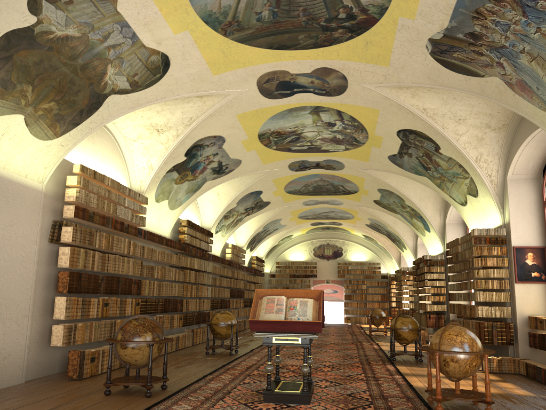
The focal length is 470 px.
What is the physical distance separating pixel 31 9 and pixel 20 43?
666 millimetres

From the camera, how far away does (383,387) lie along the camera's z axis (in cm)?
976

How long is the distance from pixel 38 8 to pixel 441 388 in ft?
31.1

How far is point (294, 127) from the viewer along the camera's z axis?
52.2 ft

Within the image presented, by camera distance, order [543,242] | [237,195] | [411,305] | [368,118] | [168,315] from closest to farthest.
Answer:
[543,242] → [368,118] → [168,315] → [237,195] → [411,305]

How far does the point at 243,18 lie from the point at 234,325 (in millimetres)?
9569

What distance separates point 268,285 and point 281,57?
29.7 m

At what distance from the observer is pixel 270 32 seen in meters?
10.3

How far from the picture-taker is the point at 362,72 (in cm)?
1171

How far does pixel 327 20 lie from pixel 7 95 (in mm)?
6323

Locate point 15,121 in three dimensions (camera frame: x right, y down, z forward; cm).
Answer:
(-491, -176, 900)

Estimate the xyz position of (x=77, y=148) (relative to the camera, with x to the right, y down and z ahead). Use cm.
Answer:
(-495, -167, 1194)

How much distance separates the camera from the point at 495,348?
555 inches

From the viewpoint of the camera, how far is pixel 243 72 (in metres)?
11.9

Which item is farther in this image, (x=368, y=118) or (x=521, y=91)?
(x=368, y=118)

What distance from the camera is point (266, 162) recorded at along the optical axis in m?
19.2

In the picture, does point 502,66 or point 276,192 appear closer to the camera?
point 502,66

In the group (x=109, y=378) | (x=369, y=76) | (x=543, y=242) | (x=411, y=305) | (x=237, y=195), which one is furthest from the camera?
(x=411, y=305)

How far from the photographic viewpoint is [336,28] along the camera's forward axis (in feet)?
32.8

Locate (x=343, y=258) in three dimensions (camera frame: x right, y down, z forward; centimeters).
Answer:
(577, 363, 3894)

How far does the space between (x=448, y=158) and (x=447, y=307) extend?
29.2 ft

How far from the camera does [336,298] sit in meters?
41.1

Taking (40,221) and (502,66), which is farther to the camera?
(40,221)
